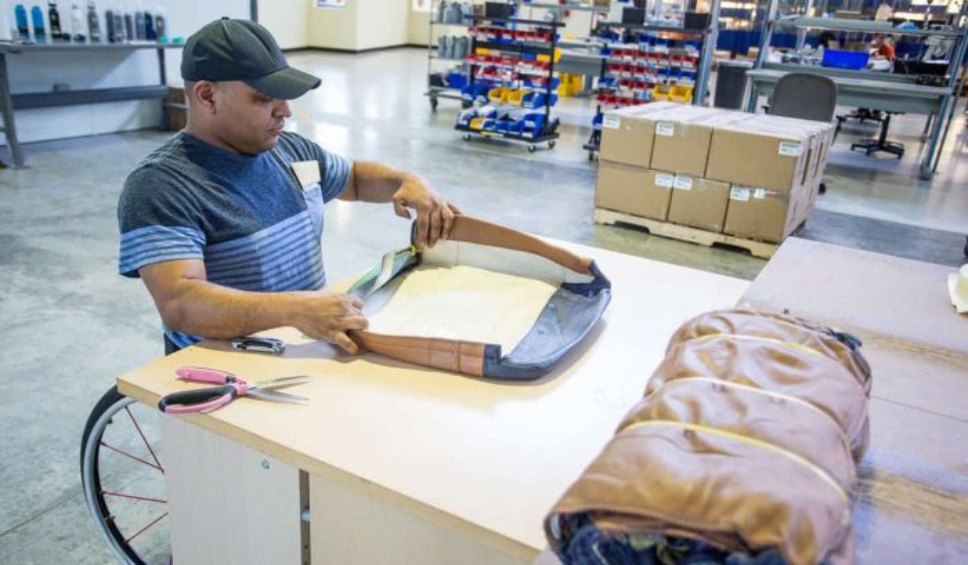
- will need to grip the gray t-shirt, how wide is it
A) 0.44 m
B) 0.27 m
C) 0.17 m
- A
- the seated worker in background at 250,200, width
A) 1.10 m
B) 0.59 m
C) 0.32 m
D) 0.17 m
- B
- Could you figure out which of the scissors and the black baseball cap is farther away?
A) the scissors
B) the black baseball cap
- B
- The stack of cardboard boxes — how long is it?
A) 0.53 m
B) 1.06 m
C) 0.13 m
D) 0.26 m
- B
- Please report the distance between the lens and the stack of cardboard boxes.
A) 8.42 m
B) 2.87 m
C) 14.42 m
D) 4.92 m
- D
